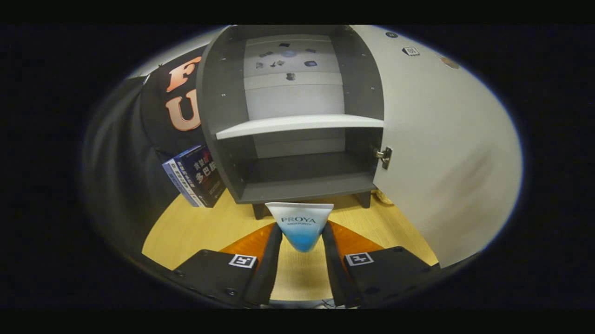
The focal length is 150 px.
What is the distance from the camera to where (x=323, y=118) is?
1.287 feet

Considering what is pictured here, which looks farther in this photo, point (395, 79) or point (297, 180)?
point (297, 180)

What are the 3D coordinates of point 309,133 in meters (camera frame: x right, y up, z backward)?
(0.038, 0.194, -0.628)

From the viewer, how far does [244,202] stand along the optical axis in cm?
39.0

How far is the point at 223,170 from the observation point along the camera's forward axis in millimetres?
338

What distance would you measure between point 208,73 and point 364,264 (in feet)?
1.33

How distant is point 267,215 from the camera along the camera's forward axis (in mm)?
486

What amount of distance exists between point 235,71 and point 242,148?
310 mm

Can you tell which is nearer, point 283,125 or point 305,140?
point 283,125

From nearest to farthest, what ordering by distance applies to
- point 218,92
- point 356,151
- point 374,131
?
point 218,92, point 374,131, point 356,151

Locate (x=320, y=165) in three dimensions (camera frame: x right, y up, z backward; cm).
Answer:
(7.2, 3.1, -55.9)

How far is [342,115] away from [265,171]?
1.154 feet

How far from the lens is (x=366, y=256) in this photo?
0.07 m

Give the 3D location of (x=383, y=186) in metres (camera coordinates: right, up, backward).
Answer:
(0.223, -0.041, -0.366)

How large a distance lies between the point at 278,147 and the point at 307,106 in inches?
9.22

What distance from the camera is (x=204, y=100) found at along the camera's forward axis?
22.8 cm

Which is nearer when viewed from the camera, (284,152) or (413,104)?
(413,104)

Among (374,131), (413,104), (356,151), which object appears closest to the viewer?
(413,104)

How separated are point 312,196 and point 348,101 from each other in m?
0.41

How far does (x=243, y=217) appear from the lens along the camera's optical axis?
481 millimetres

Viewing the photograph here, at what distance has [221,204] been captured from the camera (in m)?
0.55

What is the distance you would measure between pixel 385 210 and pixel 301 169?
0.34 metres

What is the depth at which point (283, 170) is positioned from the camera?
0.54 meters
